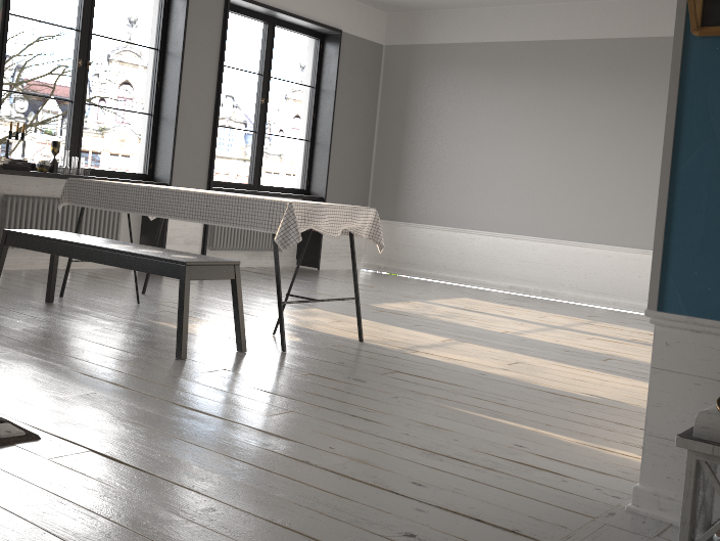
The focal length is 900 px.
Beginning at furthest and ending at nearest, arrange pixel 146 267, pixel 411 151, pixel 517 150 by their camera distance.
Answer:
pixel 411 151 > pixel 517 150 > pixel 146 267

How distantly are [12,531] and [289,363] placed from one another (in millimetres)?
2408

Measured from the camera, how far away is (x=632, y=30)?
28.9ft

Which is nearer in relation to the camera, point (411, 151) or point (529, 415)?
point (529, 415)

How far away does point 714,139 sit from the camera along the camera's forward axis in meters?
2.64

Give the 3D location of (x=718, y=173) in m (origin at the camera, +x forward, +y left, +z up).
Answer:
(2.64, -1.02, 0.28)

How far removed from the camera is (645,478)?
2.78 m

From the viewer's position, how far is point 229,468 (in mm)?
2746

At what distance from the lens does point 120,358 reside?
4.14m

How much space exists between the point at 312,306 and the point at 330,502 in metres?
4.19

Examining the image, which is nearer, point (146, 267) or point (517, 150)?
point (146, 267)

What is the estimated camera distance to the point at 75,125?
23.8ft

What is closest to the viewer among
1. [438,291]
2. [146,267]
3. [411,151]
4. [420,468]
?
[420,468]

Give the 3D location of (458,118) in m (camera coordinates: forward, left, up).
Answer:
(9.89, -1.07, 1.67)

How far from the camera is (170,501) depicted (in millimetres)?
2412

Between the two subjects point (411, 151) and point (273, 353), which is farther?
point (411, 151)

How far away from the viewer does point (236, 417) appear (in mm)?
3331

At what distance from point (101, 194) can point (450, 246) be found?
16.9ft

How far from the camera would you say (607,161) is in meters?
8.97

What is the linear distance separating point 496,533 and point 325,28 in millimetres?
7705

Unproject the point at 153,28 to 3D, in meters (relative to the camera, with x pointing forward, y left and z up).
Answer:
(8.06, 1.89, 2.22)

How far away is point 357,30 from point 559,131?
2.51m

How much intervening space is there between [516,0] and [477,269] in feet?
9.30
